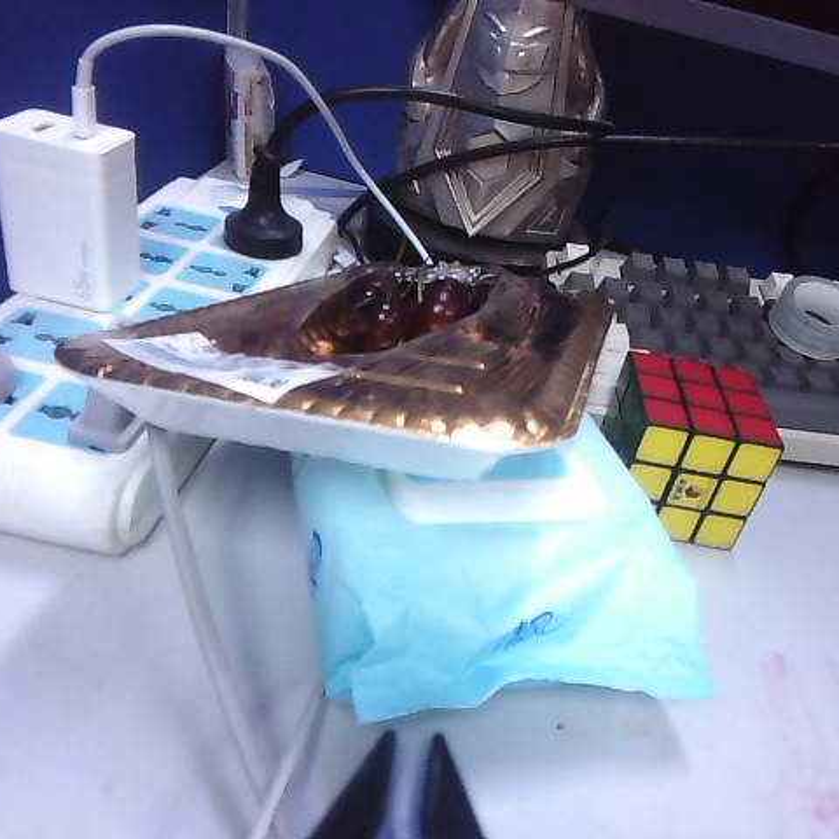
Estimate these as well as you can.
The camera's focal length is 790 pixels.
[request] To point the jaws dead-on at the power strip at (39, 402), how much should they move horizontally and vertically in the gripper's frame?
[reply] 15.0 centimetres left; 5.0 centimetres down.
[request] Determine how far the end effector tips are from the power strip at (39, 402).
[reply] ~24.1 centimetres.
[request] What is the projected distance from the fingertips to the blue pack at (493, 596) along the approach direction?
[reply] ~11.1 centimetres.
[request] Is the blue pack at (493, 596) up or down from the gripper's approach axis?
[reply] Down.
